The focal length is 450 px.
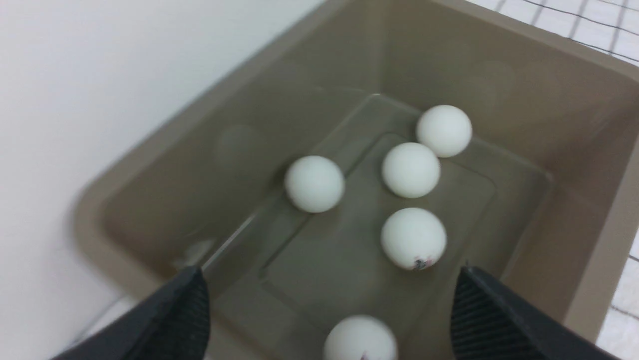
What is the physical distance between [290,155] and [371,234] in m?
0.087

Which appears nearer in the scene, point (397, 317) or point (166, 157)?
point (166, 157)

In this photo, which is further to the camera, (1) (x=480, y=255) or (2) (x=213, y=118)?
(1) (x=480, y=255)

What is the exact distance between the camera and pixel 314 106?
341 mm

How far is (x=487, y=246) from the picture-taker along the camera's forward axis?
30.2 cm

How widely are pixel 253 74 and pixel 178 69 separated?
0.147 feet

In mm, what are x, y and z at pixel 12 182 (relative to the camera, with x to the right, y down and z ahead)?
(-130, -2, 190)

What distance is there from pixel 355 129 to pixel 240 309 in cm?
16.9

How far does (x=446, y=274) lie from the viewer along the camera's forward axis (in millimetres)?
289

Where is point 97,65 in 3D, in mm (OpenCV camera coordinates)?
(-98, -53, 198)

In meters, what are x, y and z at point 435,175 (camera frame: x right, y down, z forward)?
(0.078, -0.007, 0.308)

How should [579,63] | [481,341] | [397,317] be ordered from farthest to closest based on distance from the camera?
[579,63], [397,317], [481,341]

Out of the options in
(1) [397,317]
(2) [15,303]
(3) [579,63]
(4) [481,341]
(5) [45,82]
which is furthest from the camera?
(3) [579,63]

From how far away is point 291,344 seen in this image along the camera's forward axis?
260 millimetres

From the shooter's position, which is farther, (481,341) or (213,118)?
(213,118)

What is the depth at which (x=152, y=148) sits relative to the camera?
22.6cm

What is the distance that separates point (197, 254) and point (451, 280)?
0.163m

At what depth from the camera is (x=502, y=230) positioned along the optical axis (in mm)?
310

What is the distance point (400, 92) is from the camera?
0.379 m

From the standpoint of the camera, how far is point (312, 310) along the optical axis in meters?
0.272

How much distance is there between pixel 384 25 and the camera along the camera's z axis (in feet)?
1.150

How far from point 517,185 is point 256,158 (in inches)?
7.54

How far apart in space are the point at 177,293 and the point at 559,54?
29.4cm
